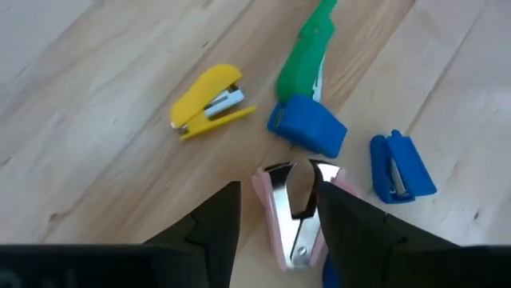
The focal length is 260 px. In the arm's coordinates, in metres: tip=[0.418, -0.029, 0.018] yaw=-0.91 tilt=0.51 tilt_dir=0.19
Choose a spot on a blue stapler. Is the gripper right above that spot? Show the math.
Blue stapler: pixel (307, 127)
Going straight down, the gripper lands at: (272, 189)
Offset right in the image: about 0.015 m
Offset up in the image: about 0.029 m
Image right, in the arm's axes = (cos(yaw), sin(yaw)) = (cos(-0.91), sin(-0.91)) = (0.614, -0.790)
Image up, in the arm's axes = (-sin(yaw), cos(yaw)) = (0.790, 0.614)
Move = offset right * image right + offset up * image up = 0.015 * (0.614, -0.790) + 0.029 * (0.790, 0.614) = (0.032, 0.006) m
Target = tip + move = (0.418, -0.029) + (0.032, 0.006) = (0.450, -0.023) m
Length of the move = sqrt(0.032^2 + 0.006^2) = 0.033 m
Lined up (within 0.02 m)? 0.033 >= 0.02, so no
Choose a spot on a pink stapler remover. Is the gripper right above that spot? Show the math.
Pink stapler remover: pixel (292, 218)
Going straight down, the gripper lands at: (272, 189)
Offset right in the image: about 0.011 m
Offset up in the image: about -0.015 m
Image right, in the arm's axes = (cos(yaw), sin(yaw)) = (cos(-0.91), sin(-0.91)) = (0.614, -0.790)
Image up, in the arm's axes = (-sin(yaw), cos(yaw)) = (0.790, 0.614)
Move = offset right * image right + offset up * image up = 0.011 * (0.614, -0.790) + (-0.015) * (0.790, 0.614) = (-0.005, -0.018) m
Target = tip + move = (0.418, -0.029) + (-0.005, -0.018) = (0.413, -0.047) m
Length of the move = sqrt((-0.005)^2 + (-0.018)^2) = 0.019 m
Lined up (within 0.02 m)? 0.019 < 0.02, so yes
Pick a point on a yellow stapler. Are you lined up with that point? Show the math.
Yellow stapler: pixel (209, 99)
Going straight down, the gripper lands at: (272, 189)
Offset right in the image: about -0.030 m
Offset up in the image: about 0.041 m
Image right, in the arm's axes = (cos(yaw), sin(yaw)) = (cos(-0.91), sin(-0.91)) = (0.614, -0.790)
Image up, in the arm's axes = (-sin(yaw), cos(yaw)) = (0.790, 0.614)
Move = offset right * image right + offset up * image up = -0.030 * (0.614, -0.790) + 0.041 * (0.790, 0.614) = (0.014, 0.049) m
Target = tip + move = (0.418, -0.029) + (0.014, 0.049) = (0.432, 0.020) m
Length of the move = sqrt(0.014^2 + 0.049^2) = 0.051 m
Lined up (within 0.02 m)? 0.051 >= 0.02, so no
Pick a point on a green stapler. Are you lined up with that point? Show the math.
Green stapler: pixel (307, 52)
Going straight down, the gripper lands at: (272, 189)
Offset right in the image: about 0.019 m
Offset up in the image: about 0.069 m
Image right, in the arm's axes = (cos(yaw), sin(yaw)) = (cos(-0.91), sin(-0.91)) = (0.614, -0.790)
Image up, in the arm's axes = (-sin(yaw), cos(yaw)) = (0.790, 0.614)
Move = offset right * image right + offset up * image up = 0.019 * (0.614, -0.790) + 0.069 * (0.790, 0.614) = (0.066, 0.027) m
Target = tip + move = (0.418, -0.029) + (0.066, 0.027) = (0.484, -0.002) m
Length of the move = sqrt(0.066^2 + 0.027^2) = 0.071 m
Lined up (within 0.02 m)? 0.071 >= 0.02, so no
